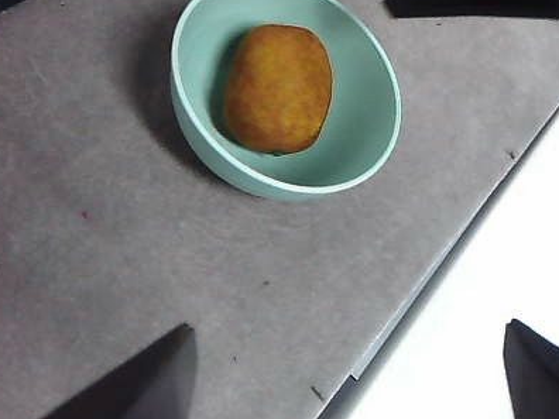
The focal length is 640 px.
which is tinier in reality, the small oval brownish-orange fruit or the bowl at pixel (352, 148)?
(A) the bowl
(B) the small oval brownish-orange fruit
B
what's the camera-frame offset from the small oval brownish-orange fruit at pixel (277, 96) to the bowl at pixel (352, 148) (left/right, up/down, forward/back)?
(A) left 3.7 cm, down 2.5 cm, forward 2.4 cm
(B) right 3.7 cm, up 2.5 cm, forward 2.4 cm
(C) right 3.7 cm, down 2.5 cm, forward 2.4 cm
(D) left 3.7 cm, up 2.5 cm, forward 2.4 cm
C
